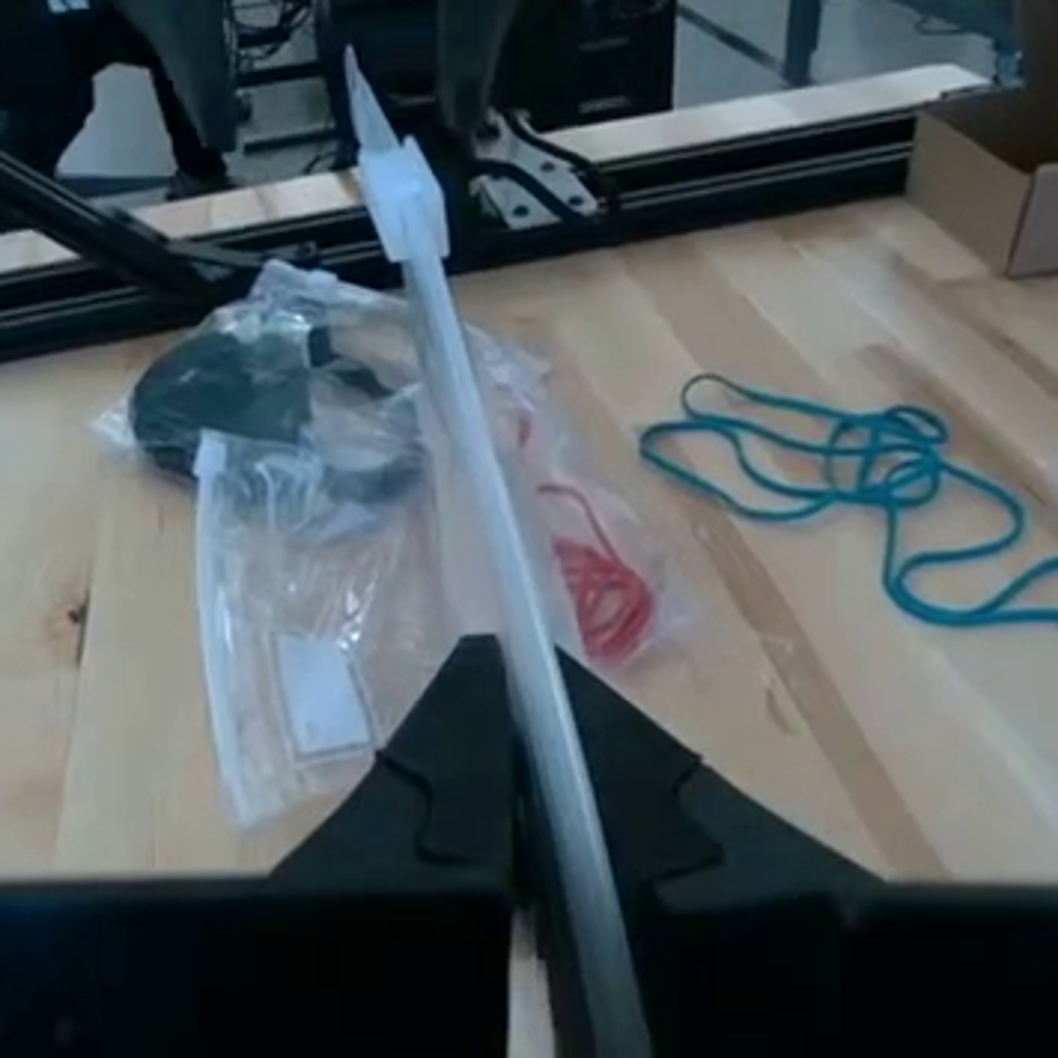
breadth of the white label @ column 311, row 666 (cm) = 2.3
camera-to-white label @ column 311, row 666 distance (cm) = 31.3
